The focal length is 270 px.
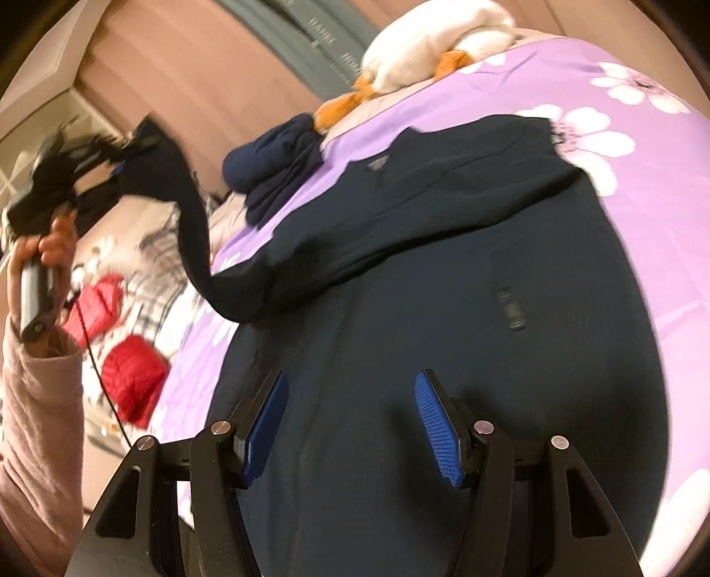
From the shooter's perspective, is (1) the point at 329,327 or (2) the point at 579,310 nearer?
(2) the point at 579,310

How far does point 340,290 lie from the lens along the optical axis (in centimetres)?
31.5

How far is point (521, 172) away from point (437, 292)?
165mm

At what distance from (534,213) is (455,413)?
0.209 metres

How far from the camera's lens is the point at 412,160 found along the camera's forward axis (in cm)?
38.9

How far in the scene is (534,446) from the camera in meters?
0.066

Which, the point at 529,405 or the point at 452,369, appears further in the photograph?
the point at 452,369

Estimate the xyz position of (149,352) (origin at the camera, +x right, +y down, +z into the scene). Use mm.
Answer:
(-652, 150, 695)

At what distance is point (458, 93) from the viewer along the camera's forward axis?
1.435 ft

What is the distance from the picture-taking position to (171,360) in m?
0.670

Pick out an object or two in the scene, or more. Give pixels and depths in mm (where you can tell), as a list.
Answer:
- sleeve (195,230)
- dark navy jacket (443,288): 222 mm
- bed (643,213)

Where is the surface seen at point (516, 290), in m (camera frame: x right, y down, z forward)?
(0.119, -0.010, 0.176)

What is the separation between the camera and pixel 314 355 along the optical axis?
27.5 cm

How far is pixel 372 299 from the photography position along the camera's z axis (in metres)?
0.270

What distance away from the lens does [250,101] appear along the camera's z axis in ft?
3.533

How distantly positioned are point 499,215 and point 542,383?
0.157 m

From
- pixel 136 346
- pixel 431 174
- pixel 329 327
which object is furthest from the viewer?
pixel 136 346

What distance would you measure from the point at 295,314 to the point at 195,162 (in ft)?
5.333
